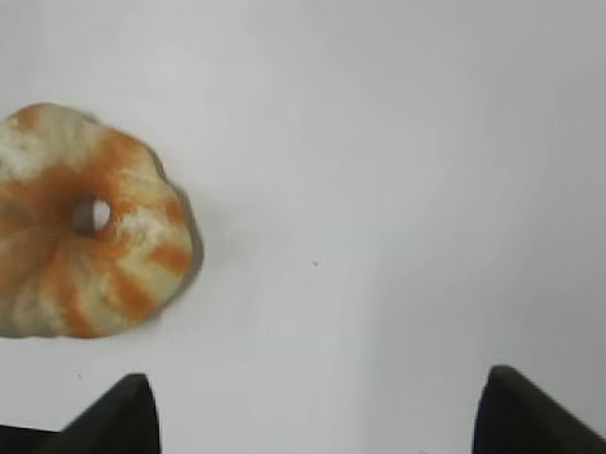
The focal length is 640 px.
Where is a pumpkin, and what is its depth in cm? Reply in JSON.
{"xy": [64, 222], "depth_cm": 28.4}
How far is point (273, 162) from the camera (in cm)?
29.7
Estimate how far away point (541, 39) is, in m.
0.281
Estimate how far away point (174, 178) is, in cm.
30.0
